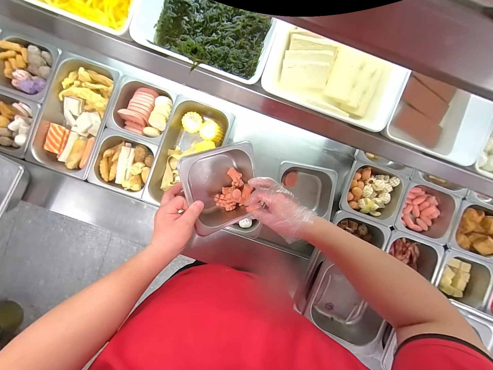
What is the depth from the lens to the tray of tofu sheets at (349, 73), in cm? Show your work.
Edges: (268, 54), (396, 103)
Real size across the view ≈ 22.0 cm
Size in the image = sqrt((396 - 268)^2 + (103 - 54)^2) = 137 px
Focal length ≈ 210 px
Distance = focal length * real size / size in the image = 210 * 22.0 / 137 = 33.7 cm
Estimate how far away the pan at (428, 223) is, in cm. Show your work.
Edges: (401, 203), (451, 220)
Real size across the view ≈ 16.7 cm
Size in the image = sqrt((451 - 401)^2 + (220 - 203)^2) = 53 px
Distance = focal length * real size / size in the image = 210 * 16.7 / 53 = 66.2 cm
